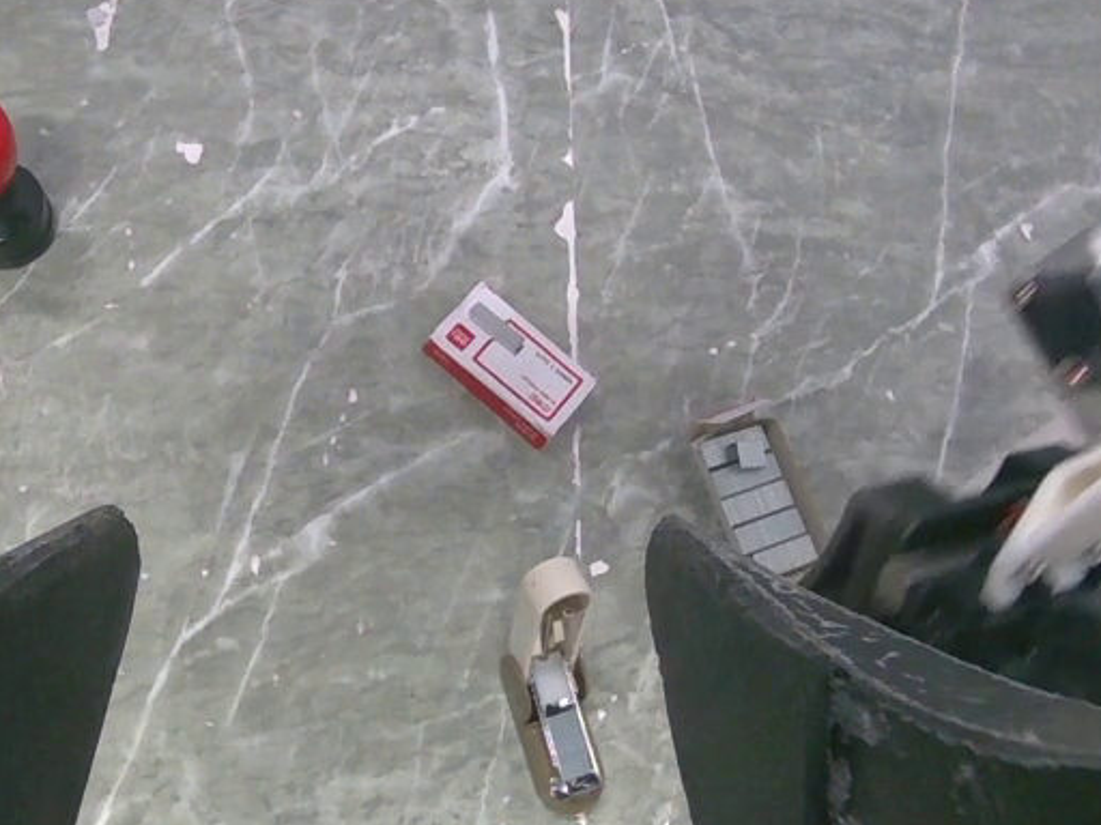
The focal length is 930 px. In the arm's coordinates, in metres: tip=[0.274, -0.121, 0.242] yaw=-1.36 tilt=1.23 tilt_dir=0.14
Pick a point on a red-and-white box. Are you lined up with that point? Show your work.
Red-and-white box: pixel (499, 357)
Where the gripper would land if it went straight down: (288, 657)
Error right in the picture: about 0.082 m
Error up in the picture: about 0.128 m
Picture right, in the arm's axes = (cos(yaw), sin(yaw)) = (cos(-1.36), sin(-1.36)) = (0.209, -0.978)
Picture up, in the arm's axes = (-sin(yaw), cos(yaw)) = (0.978, 0.209)
Move = error right * picture right + error up * picture up = 0.082 * (0.209, -0.978) + 0.128 * (0.978, 0.209) = (0.142, -0.053) m
Goal = tip + move = (0.274, -0.121) + (0.142, -0.053) = (0.416, -0.174) m
Length of the move = sqrt(0.142^2 + (-0.053)^2) = 0.152 m
Lined up (within 0.02 m)? 0.152 >= 0.02, so no
